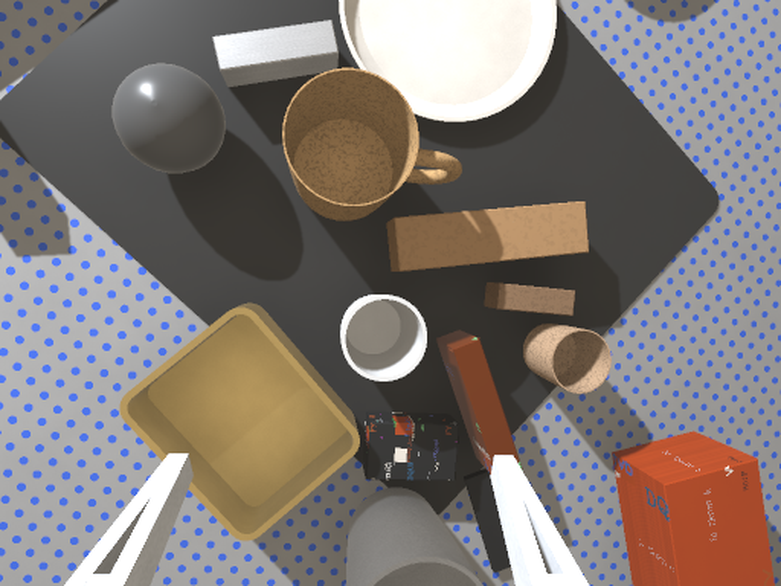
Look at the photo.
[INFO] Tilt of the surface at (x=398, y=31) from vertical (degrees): 90
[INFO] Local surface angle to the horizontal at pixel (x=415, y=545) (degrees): 88
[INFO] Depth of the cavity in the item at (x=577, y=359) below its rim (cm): 5
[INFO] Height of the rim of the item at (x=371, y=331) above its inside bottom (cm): 6
